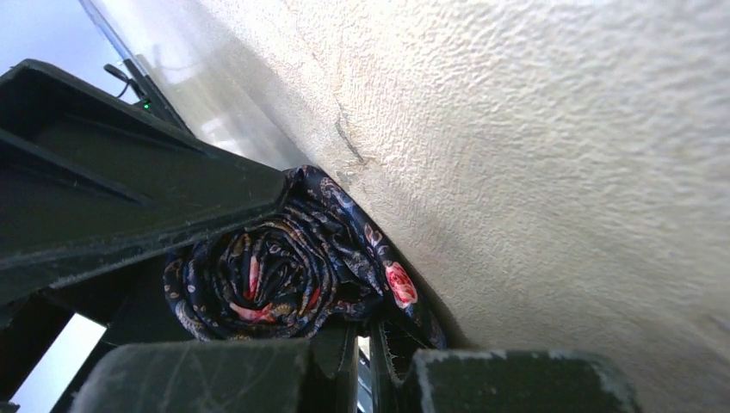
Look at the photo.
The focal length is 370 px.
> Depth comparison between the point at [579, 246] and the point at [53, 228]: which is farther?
the point at [53, 228]
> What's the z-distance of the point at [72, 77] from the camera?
10.6 cm
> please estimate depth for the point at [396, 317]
10.8 cm
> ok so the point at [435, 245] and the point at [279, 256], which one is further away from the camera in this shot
the point at [279, 256]
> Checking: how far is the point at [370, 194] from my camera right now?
9.6 cm
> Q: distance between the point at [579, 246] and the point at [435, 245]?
3.7 cm
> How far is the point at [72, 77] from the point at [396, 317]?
11.6 cm
